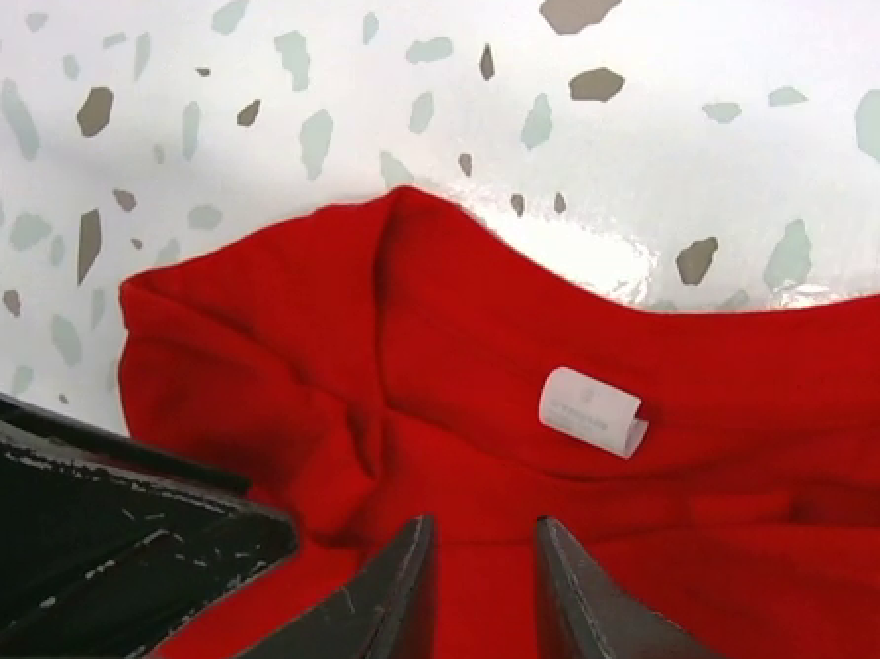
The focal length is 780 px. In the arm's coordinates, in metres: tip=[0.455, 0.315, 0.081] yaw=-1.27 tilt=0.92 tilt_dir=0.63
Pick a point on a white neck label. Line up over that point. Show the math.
White neck label: at (581, 407)
Going straight down, the gripper lands at: (566, 510)
Offset right in the image ≈ 0.007 m
Offset up in the image ≈ 0.026 m
Image right, in the arm's axes = (cos(yaw), sin(yaw)) = (cos(-1.27), sin(-1.27)) = (0.296, -0.955)
Image up, in the arm's axes = (-sin(yaw), cos(yaw)) = (0.955, 0.296)
Move = offset right × image right + offset up × image up = 0.007 × (0.296, -0.955) + 0.026 × (0.955, 0.296) = (0.027, 0.001) m
New position = tip + move = (0.455, 0.315) + (0.027, 0.001) = (0.482, 0.316) m
Length of the move = √(0.027² + 0.001²) = 0.027 m
Lined up to begin with (within 0.02 m)? 0.027 ≥ 0.02, so no
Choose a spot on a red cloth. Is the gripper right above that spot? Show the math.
Red cloth: at (861, 492)
Going straight down, the gripper lands at: (566, 510)
Offset right in the image ≈ 0.069 m
Offset up in the image ≈ 0.007 m
Image right, in the arm's axes = (cos(yaw), sin(yaw)) = (cos(-1.27), sin(-1.27)) = (0.296, -0.955)
Image up, in the arm's axes = (-sin(yaw), cos(yaw)) = (0.955, 0.296)
Move = offset right × image right + offset up × image up = 0.069 × (0.296, -0.955) + 0.007 × (0.955, 0.296) = (0.027, -0.064) m
New position = tip + move = (0.455, 0.315) + (0.027, -0.064) = (0.482, 0.251) m
Length of the move = √(0.027² + (-0.064)²) = 0.069 m
Lined up (within 0.02 m)? 0.069 ≥ 0.02, so no
